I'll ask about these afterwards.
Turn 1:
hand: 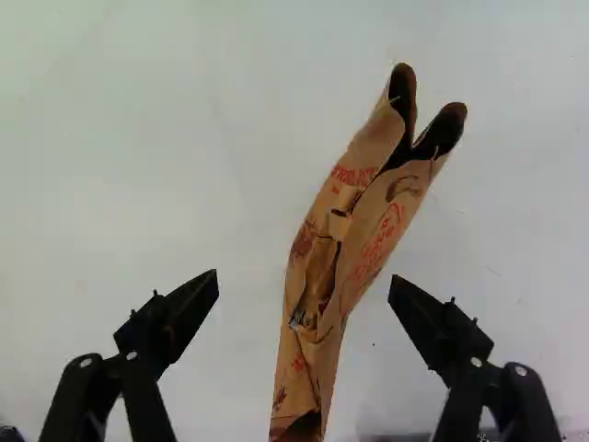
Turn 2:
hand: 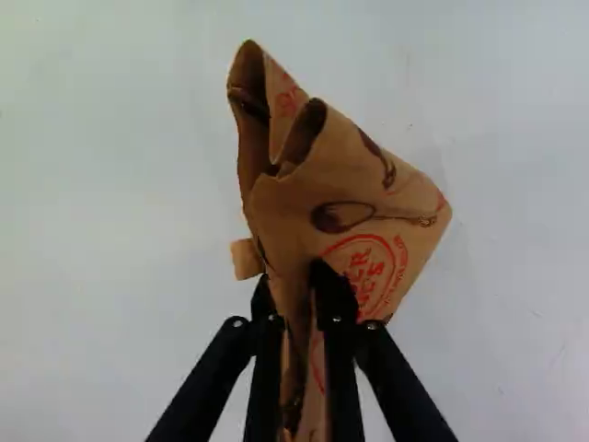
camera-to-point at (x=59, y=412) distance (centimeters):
66.3
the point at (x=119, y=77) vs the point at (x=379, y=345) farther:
point at (x=119, y=77)
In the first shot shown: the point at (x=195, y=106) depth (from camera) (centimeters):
49.8
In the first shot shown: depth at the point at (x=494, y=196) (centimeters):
43.7
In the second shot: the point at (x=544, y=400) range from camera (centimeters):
38.9
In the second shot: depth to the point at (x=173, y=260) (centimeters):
48.4
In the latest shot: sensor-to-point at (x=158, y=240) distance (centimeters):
48.4
